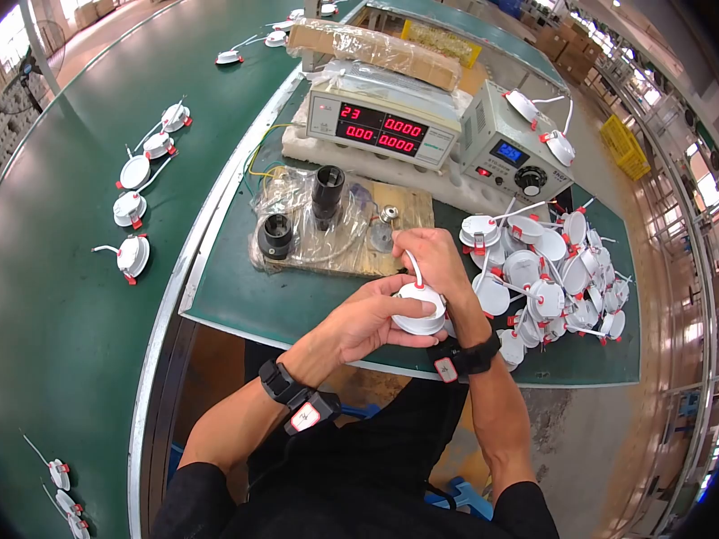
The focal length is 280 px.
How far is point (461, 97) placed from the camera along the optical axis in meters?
0.558

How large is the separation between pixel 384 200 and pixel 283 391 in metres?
0.319

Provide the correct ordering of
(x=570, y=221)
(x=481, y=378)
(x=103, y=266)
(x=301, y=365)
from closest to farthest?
(x=301, y=365) → (x=481, y=378) → (x=103, y=266) → (x=570, y=221)

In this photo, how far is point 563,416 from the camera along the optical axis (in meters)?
1.270

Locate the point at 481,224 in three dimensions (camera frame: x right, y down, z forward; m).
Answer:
(0.202, -0.073, 0.419)

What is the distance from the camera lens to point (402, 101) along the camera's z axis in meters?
0.326

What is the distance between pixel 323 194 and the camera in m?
0.353

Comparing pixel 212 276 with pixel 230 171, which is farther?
pixel 230 171

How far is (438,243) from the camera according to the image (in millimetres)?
338

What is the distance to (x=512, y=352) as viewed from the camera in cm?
37.7

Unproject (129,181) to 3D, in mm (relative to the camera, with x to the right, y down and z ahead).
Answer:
(-457, -175, 387)

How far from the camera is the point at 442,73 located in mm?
356

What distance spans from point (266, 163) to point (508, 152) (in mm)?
419

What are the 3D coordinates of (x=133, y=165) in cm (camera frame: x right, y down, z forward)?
(-45.6, -21.2, 39.0)

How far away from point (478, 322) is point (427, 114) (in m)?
0.279

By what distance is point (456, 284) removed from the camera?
12.45 inches

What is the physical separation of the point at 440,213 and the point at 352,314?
27.6cm

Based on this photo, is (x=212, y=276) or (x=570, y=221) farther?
(x=570, y=221)

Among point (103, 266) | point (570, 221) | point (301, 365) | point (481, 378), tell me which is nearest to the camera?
point (301, 365)

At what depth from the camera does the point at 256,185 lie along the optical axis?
1.398 feet

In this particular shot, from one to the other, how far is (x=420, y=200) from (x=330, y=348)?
294 mm

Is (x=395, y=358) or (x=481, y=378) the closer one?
(x=481, y=378)

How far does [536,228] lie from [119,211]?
75.7 cm
